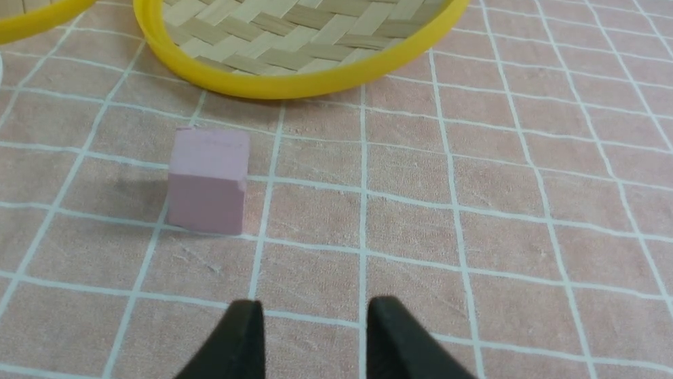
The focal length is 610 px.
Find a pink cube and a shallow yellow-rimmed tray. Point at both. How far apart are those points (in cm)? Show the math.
Pink cube: at (209, 164), depth ≈ 26.9 cm
Shallow yellow-rimmed tray: at (284, 13), depth ≈ 42.0 cm
Difference in the image plane ≈ 11.3 cm
Depth difference = 42.0 - 26.9 = 15.1 cm
Straight-line distance = √(difference in the image plane² + depth difference²) = √(11.3² + 15.1²) = 18.9 cm
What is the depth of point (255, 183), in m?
0.32
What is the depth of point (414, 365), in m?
0.09
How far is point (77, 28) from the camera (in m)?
0.41
